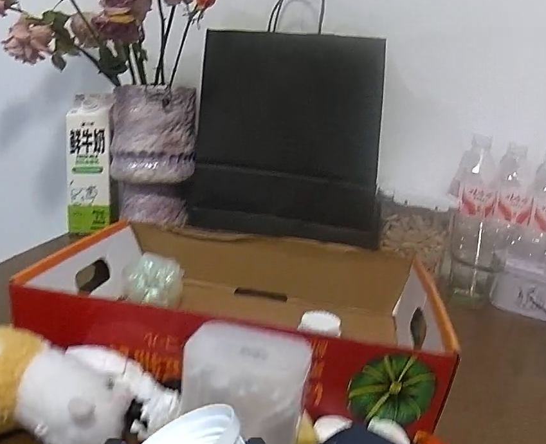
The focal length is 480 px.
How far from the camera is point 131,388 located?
0.912 ft

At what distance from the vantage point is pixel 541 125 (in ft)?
2.20

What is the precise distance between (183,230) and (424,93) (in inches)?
17.14

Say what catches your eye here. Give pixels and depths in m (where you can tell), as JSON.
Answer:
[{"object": "black paper bag", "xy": [290, 137], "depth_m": 0.648}, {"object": "clear cotton-swab box", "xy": [245, 381]}, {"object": "milk carton", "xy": [89, 169], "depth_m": 0.725}, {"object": "open red cardboard box", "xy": [248, 323]}, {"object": "yellow-and-white plush toy", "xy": [17, 388], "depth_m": 0.243}]

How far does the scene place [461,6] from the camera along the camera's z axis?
0.66m

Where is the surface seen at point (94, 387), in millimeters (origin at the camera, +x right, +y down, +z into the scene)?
(-101, 93, 247)

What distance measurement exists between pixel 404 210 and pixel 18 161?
2.352ft

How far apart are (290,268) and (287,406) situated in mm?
302

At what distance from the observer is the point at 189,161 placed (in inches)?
27.95

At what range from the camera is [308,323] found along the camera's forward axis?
1.436 feet

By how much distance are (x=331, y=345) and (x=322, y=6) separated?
547 mm

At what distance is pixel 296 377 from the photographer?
22.5cm

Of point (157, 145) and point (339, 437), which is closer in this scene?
point (339, 437)

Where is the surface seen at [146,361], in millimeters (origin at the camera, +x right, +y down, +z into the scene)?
(-87, 96, 314)

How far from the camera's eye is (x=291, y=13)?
0.72m

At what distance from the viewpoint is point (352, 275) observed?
0.51 meters

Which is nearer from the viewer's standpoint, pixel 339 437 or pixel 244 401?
pixel 244 401

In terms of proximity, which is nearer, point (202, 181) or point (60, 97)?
point (202, 181)
